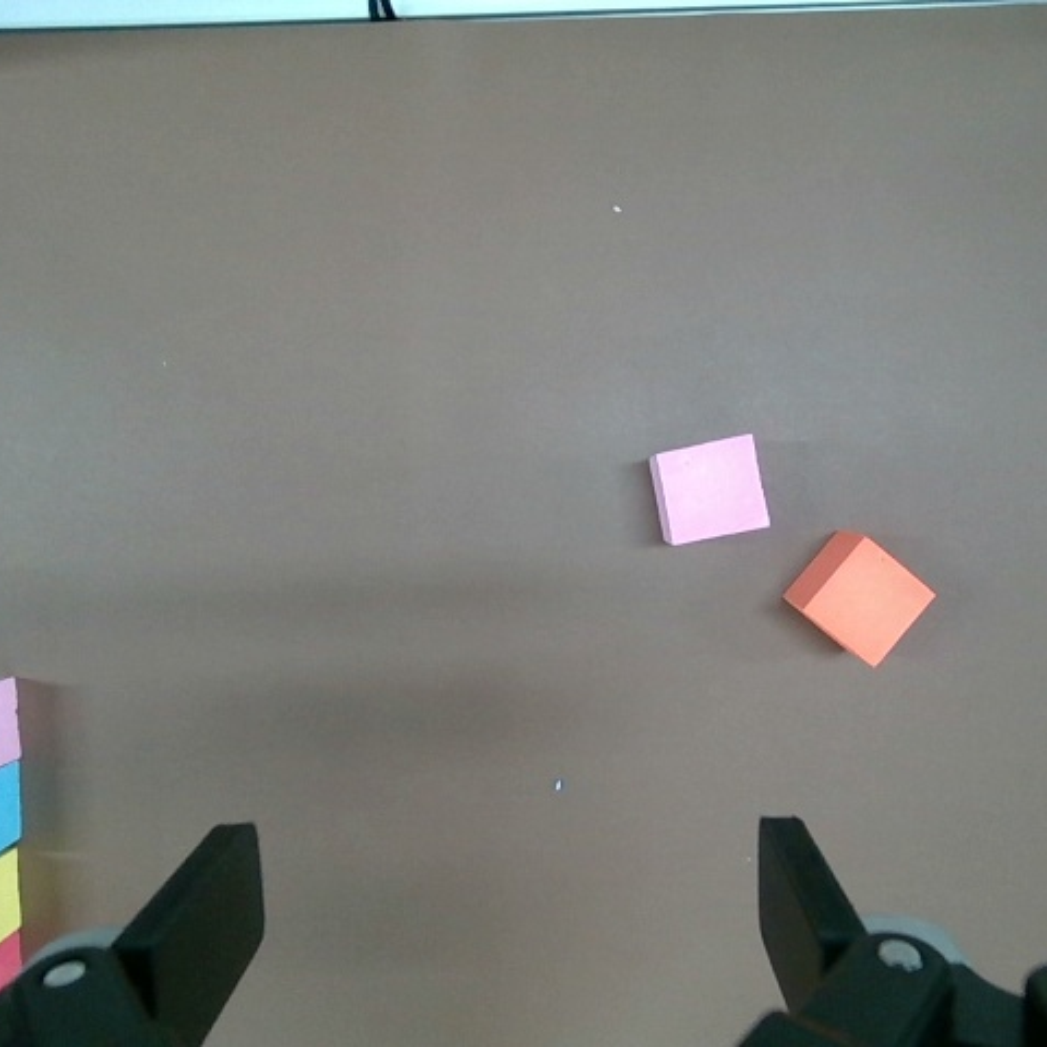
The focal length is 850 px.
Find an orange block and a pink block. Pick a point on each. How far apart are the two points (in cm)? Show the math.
Orange block: at (858, 594), depth ~ 53.5 cm
Pink block: at (707, 485), depth ~ 53.6 cm
Gap across the image ~ 11.8 cm
Depth gap = 53.6 - 53.5 = 0.1 cm
Distance = sqrt(gap across the image**2 + depth gap**2) = sqrt(11.8**2 + 0.1**2) = 11.8 cm
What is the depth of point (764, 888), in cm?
14.5
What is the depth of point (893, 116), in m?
0.577
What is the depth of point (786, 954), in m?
0.131
